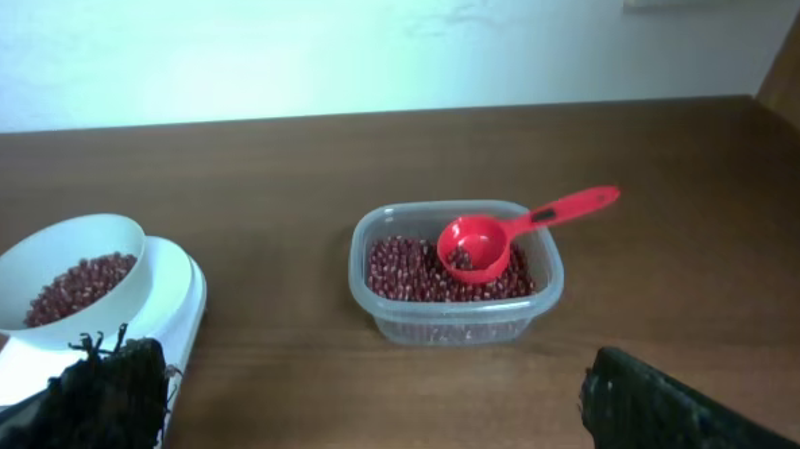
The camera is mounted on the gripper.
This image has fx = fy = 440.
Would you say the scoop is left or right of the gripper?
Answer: Relative to the end effector, the scoop falls on the right.
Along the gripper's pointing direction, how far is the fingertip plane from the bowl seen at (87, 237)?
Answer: The gripper's remaining advance to be level with the bowl seen at (87, 237) is 10.6 inches.
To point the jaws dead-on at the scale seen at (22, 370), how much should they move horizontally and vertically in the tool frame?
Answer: The sideways and vertical offset from the gripper's axis to the scale seen at (22, 370) is 11.2 inches to the left and 7.4 inches down.
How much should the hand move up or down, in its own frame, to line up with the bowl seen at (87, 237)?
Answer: The TCP, moving up or down in the tool frame to center on the bowl seen at (87, 237), needs to go 4.6 inches down.
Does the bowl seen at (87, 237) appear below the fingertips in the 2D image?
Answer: No.
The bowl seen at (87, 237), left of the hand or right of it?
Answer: Relative to the end effector, the bowl seen at (87, 237) falls on the left.
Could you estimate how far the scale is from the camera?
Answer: The scale appears at a camera distance of 13.4 inches.
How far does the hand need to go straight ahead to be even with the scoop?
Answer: Along the gripper's pointing direction, the scoop lies ahead of the fingertips by 10.5 inches.
